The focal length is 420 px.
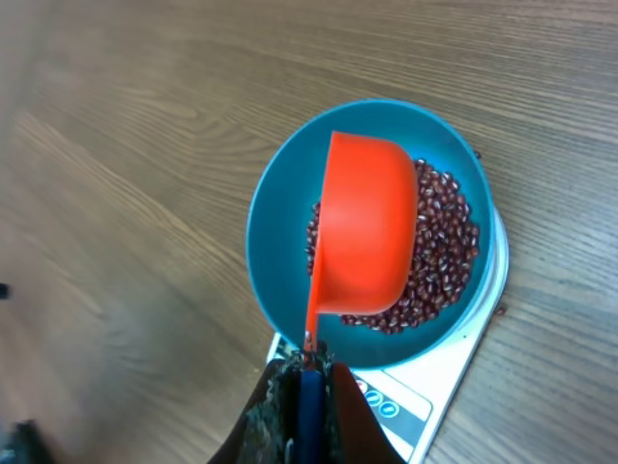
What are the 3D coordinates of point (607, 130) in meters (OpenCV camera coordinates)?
(0.205, -0.069, 0.278)

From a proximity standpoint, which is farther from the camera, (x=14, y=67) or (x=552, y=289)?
(x=14, y=67)

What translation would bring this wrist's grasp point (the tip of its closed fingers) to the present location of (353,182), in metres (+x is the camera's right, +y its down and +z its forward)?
(0.011, -0.049, 0.028)

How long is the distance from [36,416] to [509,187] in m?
0.66

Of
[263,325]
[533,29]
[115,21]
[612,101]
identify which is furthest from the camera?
[115,21]

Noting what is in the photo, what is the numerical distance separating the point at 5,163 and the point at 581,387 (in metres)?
0.91

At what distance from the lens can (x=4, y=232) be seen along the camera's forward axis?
2.377ft

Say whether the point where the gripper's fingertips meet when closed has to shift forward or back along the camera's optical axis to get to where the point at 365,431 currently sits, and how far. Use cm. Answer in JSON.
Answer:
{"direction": "back", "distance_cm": 3.3}

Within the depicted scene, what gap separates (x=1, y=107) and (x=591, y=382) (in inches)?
37.69

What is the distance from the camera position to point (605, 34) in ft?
0.94

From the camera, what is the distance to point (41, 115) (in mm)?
722

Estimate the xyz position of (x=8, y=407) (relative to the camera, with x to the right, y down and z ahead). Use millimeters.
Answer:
(-447, 261, 629)

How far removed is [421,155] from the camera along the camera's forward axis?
29.4 cm

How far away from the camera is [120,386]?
0.50m

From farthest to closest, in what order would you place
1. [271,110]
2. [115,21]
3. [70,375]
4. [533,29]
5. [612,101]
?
[115,21], [70,375], [271,110], [533,29], [612,101]

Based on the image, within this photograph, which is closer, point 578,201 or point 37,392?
point 578,201

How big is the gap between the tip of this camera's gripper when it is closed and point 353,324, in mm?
214

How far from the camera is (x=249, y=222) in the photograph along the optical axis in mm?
300

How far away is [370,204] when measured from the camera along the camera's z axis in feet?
0.40

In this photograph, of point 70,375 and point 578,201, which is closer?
point 578,201

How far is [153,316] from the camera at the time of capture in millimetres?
492

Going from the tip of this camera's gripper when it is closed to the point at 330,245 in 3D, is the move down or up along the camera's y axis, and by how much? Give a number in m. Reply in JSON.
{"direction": "up", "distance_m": 0.030}

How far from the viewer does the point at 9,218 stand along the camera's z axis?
2.375 ft

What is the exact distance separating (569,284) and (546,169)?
3.26 inches

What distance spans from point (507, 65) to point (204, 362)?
0.40m

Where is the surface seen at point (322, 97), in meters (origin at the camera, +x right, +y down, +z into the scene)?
(0.014, -0.133, 0.411)

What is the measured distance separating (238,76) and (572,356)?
420 millimetres
